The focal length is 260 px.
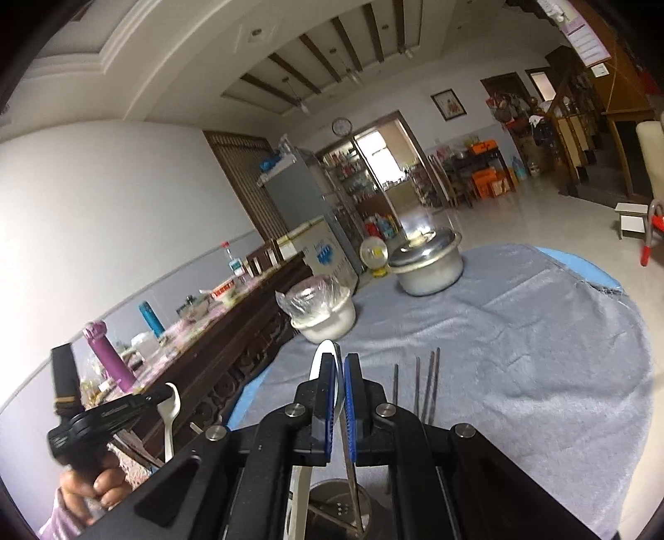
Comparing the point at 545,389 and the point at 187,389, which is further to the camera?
the point at 187,389

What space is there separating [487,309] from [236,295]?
2.633 ft

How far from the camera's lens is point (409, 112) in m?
3.600

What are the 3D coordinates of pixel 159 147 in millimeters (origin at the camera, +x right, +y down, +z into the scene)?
(-1647, -1353, 1648)

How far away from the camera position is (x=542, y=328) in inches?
11.85

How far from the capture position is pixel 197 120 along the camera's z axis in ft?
6.974

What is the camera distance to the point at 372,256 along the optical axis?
109.18 inches

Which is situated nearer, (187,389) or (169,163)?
(187,389)

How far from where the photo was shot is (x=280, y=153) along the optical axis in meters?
2.920

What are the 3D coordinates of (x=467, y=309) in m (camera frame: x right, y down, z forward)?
(0.261, 0.033, 0.464)

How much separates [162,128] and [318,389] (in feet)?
9.511

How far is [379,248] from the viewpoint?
2.765m

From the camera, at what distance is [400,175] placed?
4.448m

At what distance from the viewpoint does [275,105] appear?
299.0 centimetres

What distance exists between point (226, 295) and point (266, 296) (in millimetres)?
202

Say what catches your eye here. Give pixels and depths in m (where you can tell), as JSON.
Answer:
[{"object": "thin metal chopstick", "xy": [347, 453]}, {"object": "spoon", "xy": [171, 416]}, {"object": "round metal utensil holder", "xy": [332, 499], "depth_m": 0.182}]

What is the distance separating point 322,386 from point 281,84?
3.732 meters

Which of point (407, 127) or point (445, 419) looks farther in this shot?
point (407, 127)
